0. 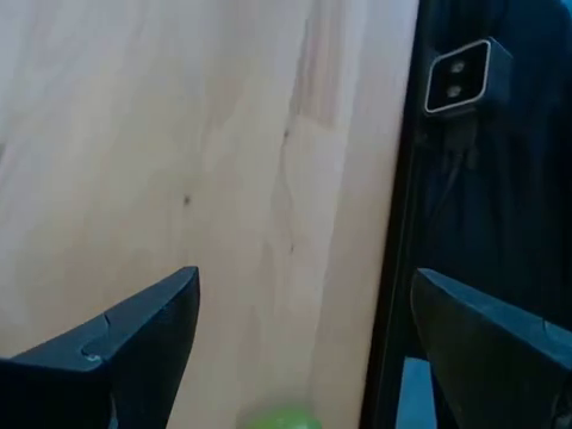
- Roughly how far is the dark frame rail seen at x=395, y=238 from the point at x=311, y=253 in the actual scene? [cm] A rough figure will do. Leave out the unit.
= 7
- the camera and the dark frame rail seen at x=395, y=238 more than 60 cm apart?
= Nope.
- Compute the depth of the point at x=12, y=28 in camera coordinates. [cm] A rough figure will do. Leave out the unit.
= 16
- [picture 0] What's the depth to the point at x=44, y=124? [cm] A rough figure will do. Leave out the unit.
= 17
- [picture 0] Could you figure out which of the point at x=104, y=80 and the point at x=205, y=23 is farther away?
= point at x=205, y=23
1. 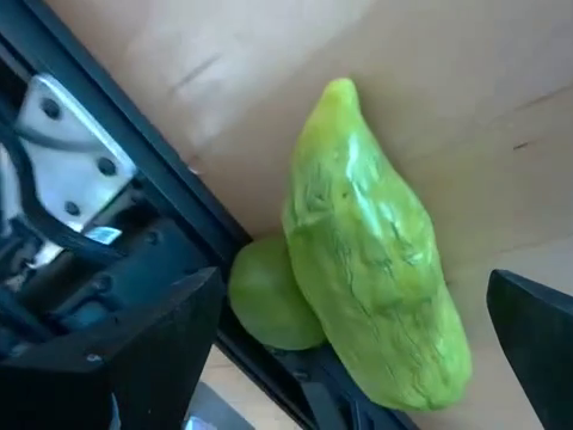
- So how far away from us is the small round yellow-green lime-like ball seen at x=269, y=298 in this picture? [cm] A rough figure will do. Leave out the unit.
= 15
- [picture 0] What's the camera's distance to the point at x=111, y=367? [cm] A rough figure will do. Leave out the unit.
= 6
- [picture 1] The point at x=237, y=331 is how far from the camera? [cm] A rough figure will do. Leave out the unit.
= 22
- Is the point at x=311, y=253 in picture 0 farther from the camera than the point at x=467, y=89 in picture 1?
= Yep.
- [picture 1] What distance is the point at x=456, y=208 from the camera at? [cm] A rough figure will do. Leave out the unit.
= 14
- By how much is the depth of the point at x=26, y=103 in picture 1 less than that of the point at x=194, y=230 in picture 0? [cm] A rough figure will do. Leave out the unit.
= 4
